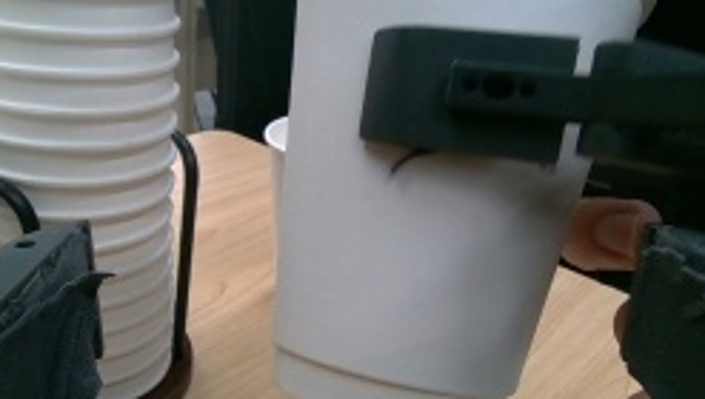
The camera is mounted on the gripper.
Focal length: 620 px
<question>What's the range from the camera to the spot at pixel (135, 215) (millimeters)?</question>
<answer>250 mm</answer>
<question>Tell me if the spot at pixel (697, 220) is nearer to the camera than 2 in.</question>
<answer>Nope</answer>
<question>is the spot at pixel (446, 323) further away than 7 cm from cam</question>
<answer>Yep</answer>
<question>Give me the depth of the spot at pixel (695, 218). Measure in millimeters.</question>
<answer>123 mm</answer>
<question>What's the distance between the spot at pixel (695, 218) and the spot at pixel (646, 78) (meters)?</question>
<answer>0.035 m</answer>
